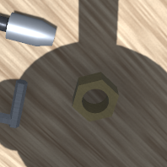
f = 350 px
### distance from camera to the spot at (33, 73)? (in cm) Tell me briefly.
It's roughly 16.9 cm from the lens.

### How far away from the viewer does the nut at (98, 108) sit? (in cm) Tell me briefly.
Depth: 17.0 cm.

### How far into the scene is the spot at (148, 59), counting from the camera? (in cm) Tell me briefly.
Looks like 16.7 cm.

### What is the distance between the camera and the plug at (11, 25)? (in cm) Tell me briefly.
About 14.8 cm.

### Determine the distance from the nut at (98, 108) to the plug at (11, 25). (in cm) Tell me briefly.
Straight line: 5.7 cm.

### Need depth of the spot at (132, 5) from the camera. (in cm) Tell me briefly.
Close to 15.7 cm.

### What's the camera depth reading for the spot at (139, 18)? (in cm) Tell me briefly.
Roughly 15.9 cm.

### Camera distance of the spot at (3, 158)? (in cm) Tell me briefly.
About 18.8 cm from the camera.

